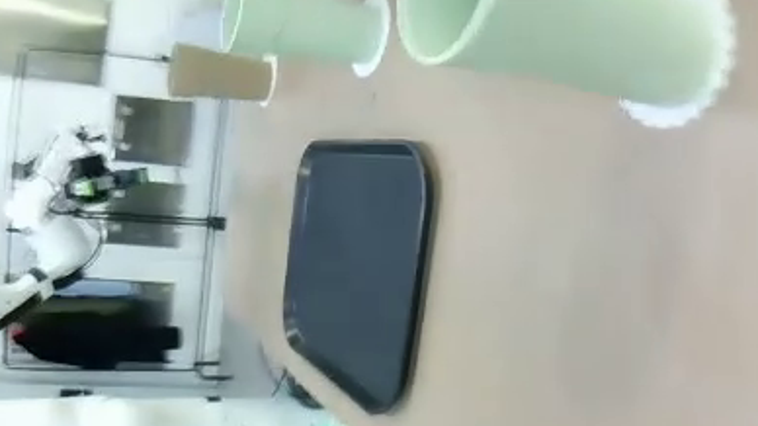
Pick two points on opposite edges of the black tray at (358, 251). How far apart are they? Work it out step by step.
Physical span ≈ 26.0 cm
Edges: (343, 390), (370, 143)
Span in pixels = √((370 - 343)² + (390 - 143)²) = 248 px
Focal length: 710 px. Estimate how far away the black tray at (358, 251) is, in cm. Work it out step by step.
Depth = focal length · physical span / span in pixels = 710 · 26.0 / 248 = 74.4 cm
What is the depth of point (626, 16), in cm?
28.9
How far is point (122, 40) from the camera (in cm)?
404.7
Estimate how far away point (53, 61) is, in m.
3.948
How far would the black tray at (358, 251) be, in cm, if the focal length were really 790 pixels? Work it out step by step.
Depth = focal length · physical span / span in pixels = 790 · 26.0 / 248 = 82.8 cm
